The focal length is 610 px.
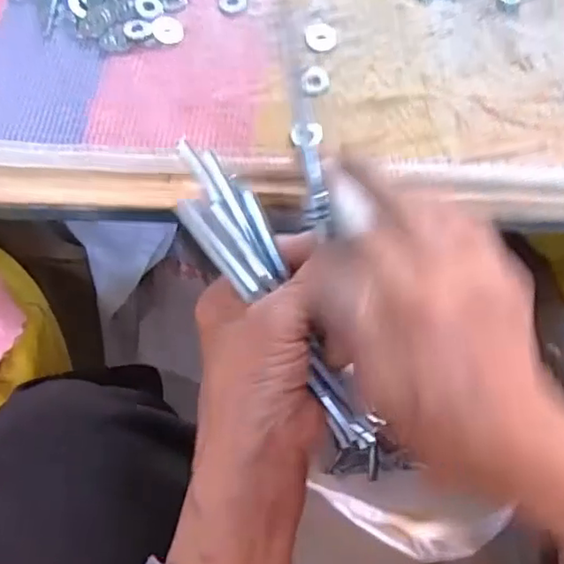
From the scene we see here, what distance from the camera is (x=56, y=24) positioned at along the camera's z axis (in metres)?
0.42

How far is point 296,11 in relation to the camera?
40.9cm

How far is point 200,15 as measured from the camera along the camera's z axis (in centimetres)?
41.5

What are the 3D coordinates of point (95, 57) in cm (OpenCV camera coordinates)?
(-12.3, -14.9, 40.4)

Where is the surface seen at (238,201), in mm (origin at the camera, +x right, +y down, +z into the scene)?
(-21, -38, 292)

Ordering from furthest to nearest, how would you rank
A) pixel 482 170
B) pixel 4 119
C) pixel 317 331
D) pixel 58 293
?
pixel 58 293
pixel 4 119
pixel 482 170
pixel 317 331

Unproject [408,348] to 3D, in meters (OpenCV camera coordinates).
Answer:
(0.048, 0.025, 0.228)

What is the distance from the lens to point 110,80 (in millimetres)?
394

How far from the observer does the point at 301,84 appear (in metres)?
0.38

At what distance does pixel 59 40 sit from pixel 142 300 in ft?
0.85

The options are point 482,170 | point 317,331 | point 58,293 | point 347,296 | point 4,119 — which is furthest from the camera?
point 58,293

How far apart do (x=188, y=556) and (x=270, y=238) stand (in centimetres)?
14.9

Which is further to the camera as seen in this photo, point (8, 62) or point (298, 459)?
point (8, 62)

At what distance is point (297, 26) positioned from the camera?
403mm

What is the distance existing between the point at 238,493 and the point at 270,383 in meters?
0.05

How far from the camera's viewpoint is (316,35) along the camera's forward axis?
0.40 meters

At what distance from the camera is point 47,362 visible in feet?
1.48

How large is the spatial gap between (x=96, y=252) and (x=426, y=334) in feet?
1.23

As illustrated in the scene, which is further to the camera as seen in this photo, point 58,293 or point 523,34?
point 58,293

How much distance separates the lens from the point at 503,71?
14.75 inches

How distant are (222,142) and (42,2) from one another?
0.19 m

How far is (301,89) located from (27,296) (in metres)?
0.25

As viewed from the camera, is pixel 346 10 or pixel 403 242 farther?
pixel 346 10
